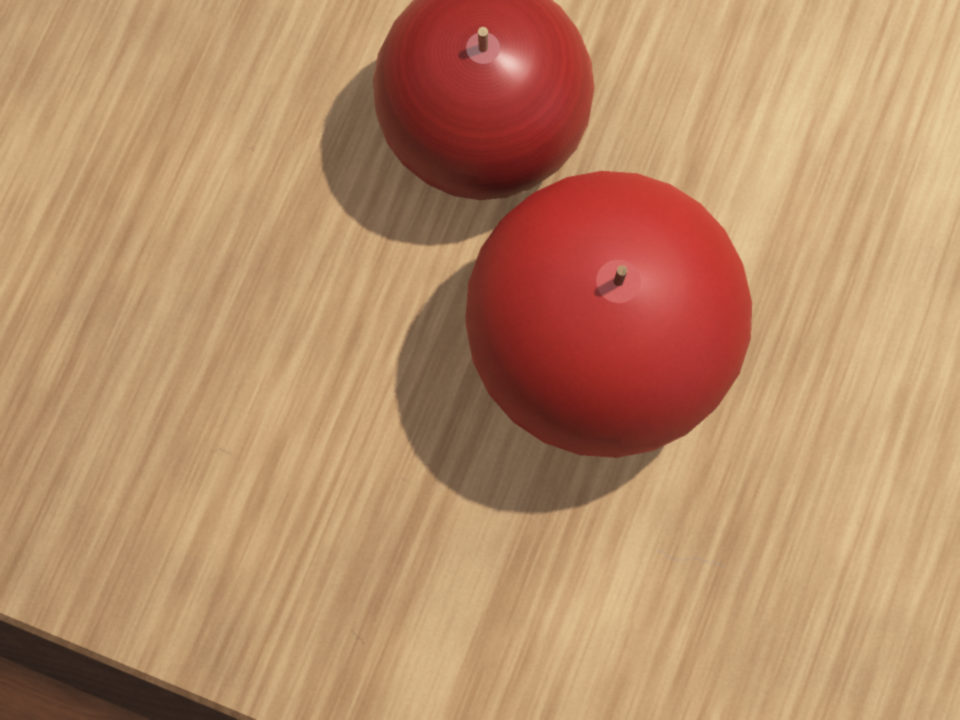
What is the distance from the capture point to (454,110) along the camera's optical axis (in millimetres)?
393

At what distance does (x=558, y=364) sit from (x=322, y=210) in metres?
0.109

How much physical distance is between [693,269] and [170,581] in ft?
0.559

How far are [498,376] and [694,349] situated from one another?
5.0cm

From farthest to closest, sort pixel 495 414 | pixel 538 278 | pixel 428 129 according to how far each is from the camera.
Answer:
pixel 495 414 > pixel 428 129 > pixel 538 278

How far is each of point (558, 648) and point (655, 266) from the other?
11.6 cm

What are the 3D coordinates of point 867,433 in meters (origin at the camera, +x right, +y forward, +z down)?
(0.110, 0.428, 0.021)

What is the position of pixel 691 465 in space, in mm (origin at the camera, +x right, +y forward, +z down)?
(60, 426, 30)

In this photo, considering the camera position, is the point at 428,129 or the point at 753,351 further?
the point at 753,351

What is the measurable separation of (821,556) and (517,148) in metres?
0.142

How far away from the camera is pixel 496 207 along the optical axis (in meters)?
0.442

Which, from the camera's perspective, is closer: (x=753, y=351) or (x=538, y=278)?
(x=538, y=278)

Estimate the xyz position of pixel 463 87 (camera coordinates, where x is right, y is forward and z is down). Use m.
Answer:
(-0.004, 0.391, -0.071)

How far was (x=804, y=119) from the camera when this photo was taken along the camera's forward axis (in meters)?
0.447

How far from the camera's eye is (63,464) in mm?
427

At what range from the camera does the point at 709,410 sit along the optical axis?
1.271 feet

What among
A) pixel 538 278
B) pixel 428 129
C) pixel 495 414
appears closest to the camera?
pixel 538 278

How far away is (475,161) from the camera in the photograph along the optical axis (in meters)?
0.399

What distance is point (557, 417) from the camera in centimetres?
37.7

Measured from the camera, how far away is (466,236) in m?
0.440

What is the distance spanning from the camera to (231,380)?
432mm

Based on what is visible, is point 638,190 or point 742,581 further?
point 742,581

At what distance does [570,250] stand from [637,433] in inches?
1.95
